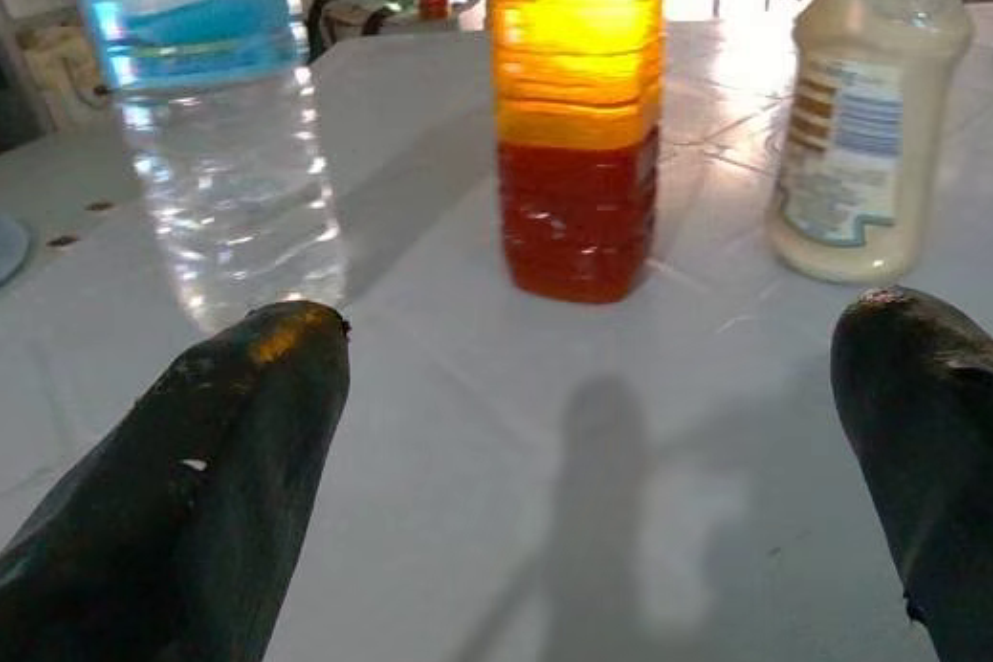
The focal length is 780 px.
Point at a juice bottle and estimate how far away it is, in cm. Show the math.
Location: (574, 66)
Endpoints: (492, 73), (662, 73)
Span in the image = 662 − 492 = 170 px
Actual span ≈ 5.7 cm
Depth = focal length × actual span ÷ span in the image = 780 × 5.7 ÷ 170 = 26.2 cm
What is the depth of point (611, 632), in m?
0.173
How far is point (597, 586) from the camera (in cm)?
18.4
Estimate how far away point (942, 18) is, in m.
0.243
